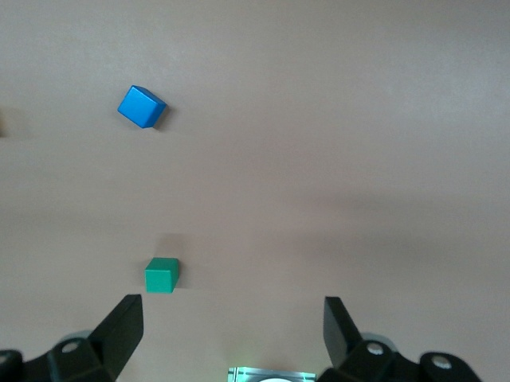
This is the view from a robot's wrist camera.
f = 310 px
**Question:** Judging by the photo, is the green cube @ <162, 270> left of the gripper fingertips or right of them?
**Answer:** Left

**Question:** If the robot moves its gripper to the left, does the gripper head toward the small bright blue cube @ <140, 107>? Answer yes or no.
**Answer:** Yes

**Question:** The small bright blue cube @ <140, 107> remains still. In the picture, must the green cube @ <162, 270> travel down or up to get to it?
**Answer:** Up

